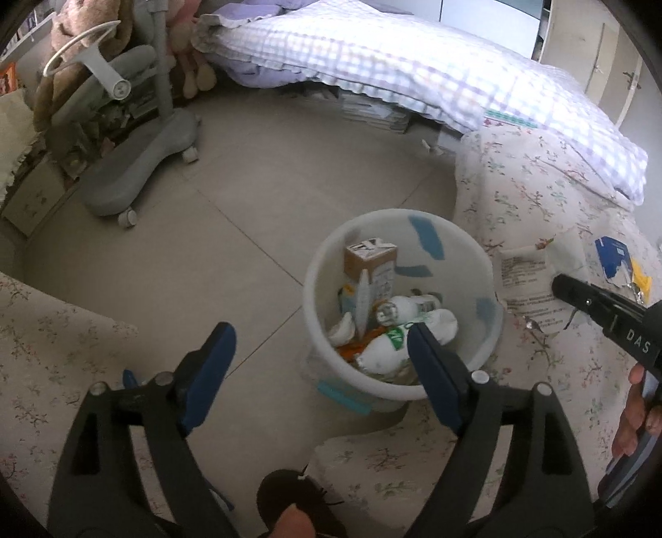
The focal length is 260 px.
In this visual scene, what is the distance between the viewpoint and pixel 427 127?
88.7 centimetres

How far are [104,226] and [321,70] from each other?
2.909ft

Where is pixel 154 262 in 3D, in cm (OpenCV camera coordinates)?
(-45.0, 0.6, 58.3)

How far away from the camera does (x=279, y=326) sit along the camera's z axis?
1.652 ft

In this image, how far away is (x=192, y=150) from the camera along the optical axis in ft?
2.497

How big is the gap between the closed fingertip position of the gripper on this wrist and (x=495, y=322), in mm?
159

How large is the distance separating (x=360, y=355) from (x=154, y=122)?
1.147 meters

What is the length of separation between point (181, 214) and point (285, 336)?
1.567 ft

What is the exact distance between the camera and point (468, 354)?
0.189 metres

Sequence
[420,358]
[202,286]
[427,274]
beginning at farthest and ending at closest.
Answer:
[202,286] → [427,274] → [420,358]

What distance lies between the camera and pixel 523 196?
0.830ft

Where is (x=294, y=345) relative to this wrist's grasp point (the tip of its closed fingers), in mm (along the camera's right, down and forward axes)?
(-52, 134, 352)

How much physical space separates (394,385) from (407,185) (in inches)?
25.80

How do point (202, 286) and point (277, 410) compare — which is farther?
point (202, 286)

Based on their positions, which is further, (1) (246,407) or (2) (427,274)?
(1) (246,407)

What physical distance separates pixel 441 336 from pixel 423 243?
106 millimetres

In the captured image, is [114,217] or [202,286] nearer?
[202,286]

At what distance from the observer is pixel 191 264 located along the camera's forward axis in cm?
57.9

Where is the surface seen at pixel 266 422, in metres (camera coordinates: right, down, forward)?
(-0.104, 0.308, 0.405)

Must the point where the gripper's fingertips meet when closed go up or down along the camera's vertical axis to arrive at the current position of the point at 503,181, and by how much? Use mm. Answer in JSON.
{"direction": "up", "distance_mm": 141}

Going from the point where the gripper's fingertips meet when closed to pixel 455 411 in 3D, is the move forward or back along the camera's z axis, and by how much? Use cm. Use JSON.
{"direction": "back", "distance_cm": 7.0}

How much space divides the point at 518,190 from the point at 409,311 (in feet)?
0.752

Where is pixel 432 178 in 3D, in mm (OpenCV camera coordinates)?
(353, -257, 722)

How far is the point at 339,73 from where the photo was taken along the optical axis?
566 mm

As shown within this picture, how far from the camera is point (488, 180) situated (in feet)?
0.904

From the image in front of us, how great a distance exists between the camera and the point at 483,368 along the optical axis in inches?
6.66

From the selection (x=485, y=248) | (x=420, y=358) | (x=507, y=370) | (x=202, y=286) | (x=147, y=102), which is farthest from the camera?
(x=147, y=102)
